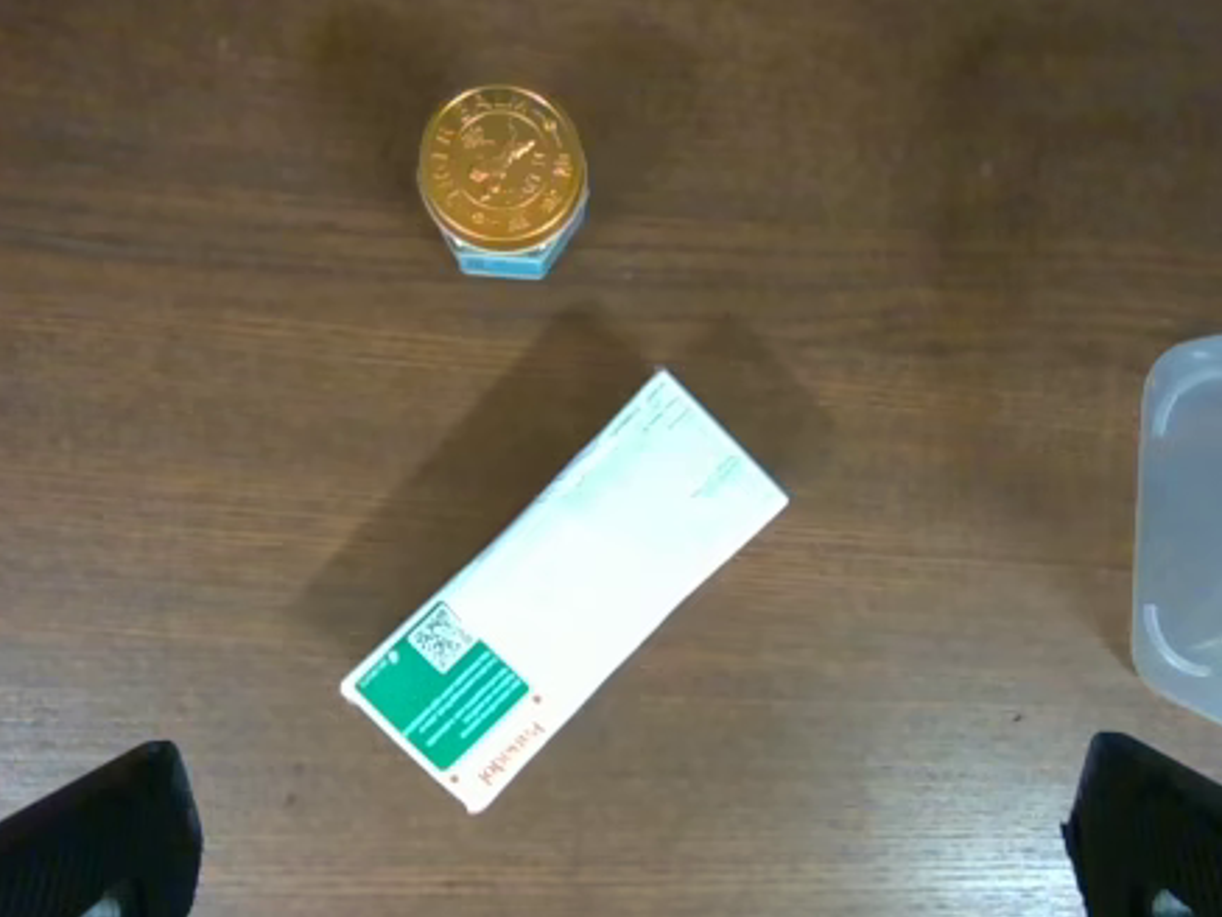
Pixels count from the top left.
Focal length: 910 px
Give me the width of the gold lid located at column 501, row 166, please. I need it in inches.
1.5 in or so.
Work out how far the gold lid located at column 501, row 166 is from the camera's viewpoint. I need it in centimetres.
It's 21.7 cm away.
